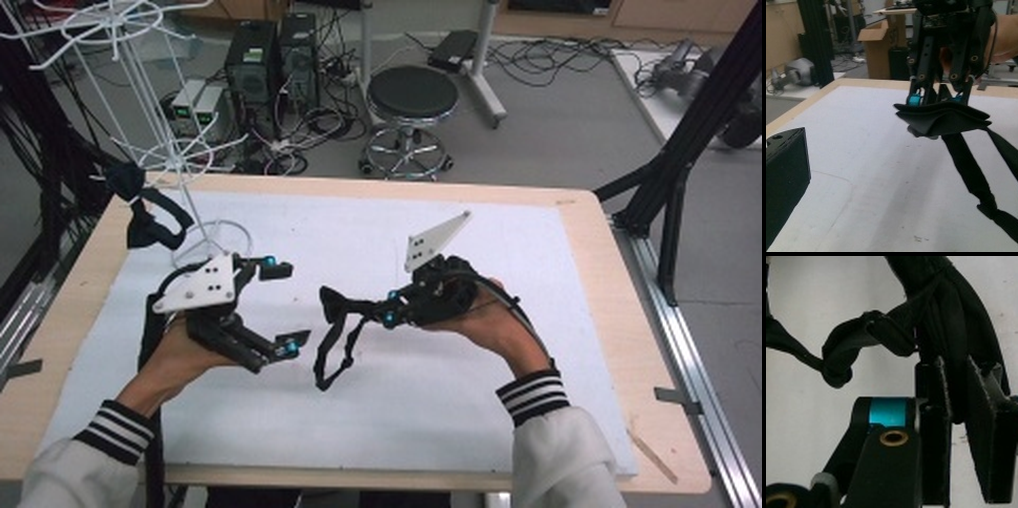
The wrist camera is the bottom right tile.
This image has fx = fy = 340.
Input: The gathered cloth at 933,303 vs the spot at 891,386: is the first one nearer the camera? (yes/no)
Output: yes
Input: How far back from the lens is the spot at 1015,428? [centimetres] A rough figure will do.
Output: 8 centimetres
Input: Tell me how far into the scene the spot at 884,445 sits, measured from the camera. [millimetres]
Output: 70 millimetres
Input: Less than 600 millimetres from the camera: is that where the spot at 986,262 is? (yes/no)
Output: yes
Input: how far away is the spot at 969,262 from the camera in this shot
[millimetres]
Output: 300 millimetres
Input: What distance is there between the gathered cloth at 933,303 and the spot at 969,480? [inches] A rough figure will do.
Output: 6 inches
